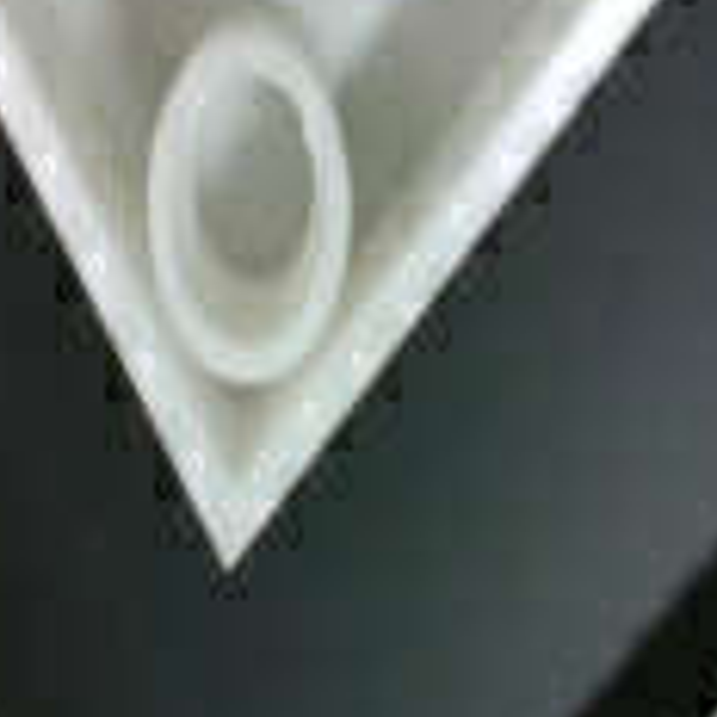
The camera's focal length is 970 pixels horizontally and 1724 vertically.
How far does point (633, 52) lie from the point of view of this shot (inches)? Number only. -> 7.3
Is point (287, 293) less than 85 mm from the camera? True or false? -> False.
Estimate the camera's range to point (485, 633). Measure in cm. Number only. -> 20.3
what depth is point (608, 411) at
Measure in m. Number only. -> 0.198
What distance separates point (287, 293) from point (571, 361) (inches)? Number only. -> 2.4
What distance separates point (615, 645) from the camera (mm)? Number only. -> 206
